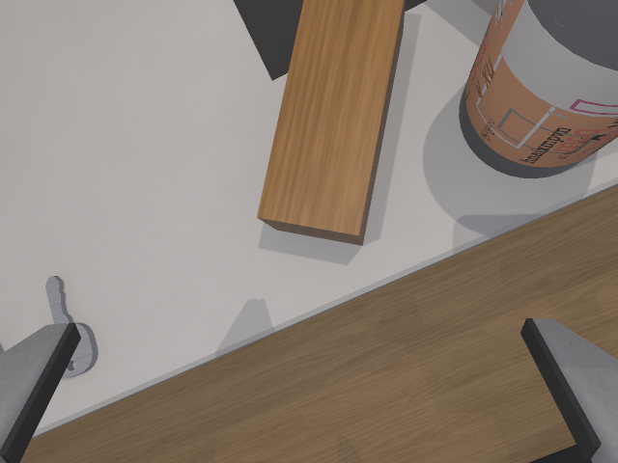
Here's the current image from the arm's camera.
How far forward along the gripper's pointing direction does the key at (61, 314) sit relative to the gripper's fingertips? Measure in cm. The fingertips would draw level with the key at (61, 314) after a forward move of 7 cm.
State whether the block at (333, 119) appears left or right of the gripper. To grasp the block at (333, 119), the jaws have to slide right.
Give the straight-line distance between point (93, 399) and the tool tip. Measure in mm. The separation between the fingertips and point (93, 399) measures 134 mm.
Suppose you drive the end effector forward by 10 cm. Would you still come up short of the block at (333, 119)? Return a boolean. False
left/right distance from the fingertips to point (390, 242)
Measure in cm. With respect to the gripper tips, the lateral displacement of point (390, 242) is 3 cm to the right.
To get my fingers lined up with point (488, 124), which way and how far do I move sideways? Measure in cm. The left-right offset of point (488, 124) with respect to the end effector is 6 cm to the right.
